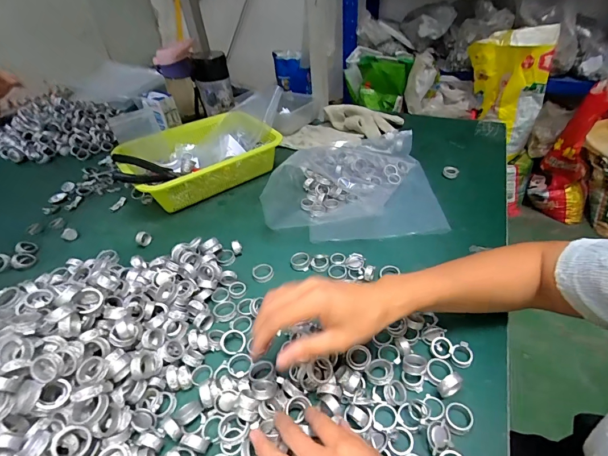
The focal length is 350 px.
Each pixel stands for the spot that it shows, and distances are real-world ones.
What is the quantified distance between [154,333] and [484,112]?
5.417 ft

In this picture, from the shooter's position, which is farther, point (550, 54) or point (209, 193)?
point (550, 54)

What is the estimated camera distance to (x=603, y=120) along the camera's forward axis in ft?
4.66

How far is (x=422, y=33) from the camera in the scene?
169.5cm

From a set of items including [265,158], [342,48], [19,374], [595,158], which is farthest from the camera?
[342,48]

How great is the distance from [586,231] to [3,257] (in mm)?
2007

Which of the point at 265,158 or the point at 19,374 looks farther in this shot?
the point at 265,158

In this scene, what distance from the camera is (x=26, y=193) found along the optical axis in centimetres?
72.3

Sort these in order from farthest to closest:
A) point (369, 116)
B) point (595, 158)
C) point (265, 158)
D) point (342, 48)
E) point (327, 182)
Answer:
point (342, 48) → point (595, 158) → point (369, 116) → point (265, 158) → point (327, 182)

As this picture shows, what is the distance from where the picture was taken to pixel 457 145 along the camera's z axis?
70.3 centimetres

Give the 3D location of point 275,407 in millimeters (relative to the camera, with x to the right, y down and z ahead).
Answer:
(-26, 175, 344)

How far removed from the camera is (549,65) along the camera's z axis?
1227 mm

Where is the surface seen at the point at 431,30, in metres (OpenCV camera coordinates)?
(0.644, -0.988, 1.671)

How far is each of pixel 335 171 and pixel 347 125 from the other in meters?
0.20

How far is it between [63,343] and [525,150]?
178.6cm

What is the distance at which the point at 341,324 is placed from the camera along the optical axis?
29.0 centimetres

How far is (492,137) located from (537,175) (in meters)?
1.04

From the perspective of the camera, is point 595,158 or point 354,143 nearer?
point 354,143

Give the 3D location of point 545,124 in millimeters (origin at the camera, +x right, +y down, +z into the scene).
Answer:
(1101, -474, 1458)

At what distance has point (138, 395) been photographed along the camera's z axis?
365mm

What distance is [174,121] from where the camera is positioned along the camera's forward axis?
0.79 m

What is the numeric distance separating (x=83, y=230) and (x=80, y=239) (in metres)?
0.02

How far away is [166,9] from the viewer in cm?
242.2
